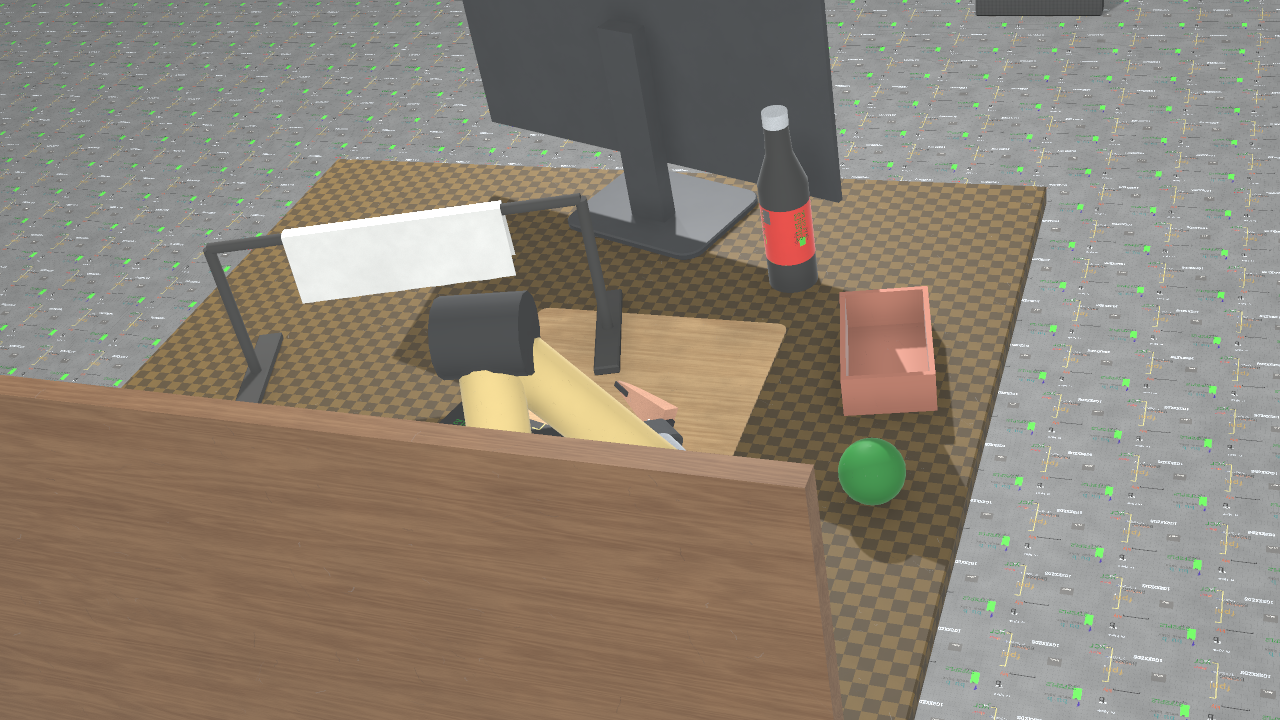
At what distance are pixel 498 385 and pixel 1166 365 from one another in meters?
2.047

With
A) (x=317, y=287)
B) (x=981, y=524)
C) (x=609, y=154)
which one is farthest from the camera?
(x=609, y=154)

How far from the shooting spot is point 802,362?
1.688 m

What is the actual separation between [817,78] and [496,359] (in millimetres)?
698

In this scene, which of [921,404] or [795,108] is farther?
[795,108]

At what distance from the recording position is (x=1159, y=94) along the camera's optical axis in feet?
12.191

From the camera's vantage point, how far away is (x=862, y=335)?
67.13 inches

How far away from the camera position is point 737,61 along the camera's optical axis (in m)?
1.756

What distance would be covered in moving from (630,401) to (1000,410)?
4.901 ft

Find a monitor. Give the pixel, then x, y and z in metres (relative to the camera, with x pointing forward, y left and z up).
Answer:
[664, 101], at (1.869, -0.031, 0.325)

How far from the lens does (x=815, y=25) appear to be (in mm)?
1655

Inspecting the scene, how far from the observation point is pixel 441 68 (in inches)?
178.22

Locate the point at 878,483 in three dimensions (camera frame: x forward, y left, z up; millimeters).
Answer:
(1442, -231, -120)

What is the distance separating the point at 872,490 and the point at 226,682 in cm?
62.8

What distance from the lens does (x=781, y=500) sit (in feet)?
2.776

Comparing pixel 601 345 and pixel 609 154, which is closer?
pixel 601 345

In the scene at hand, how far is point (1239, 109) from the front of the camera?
3.598 metres

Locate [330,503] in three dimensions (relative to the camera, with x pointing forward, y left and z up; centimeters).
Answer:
(99.1, 20.7, -9.6)

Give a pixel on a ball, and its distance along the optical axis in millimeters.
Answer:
[872, 471], 1441 millimeters
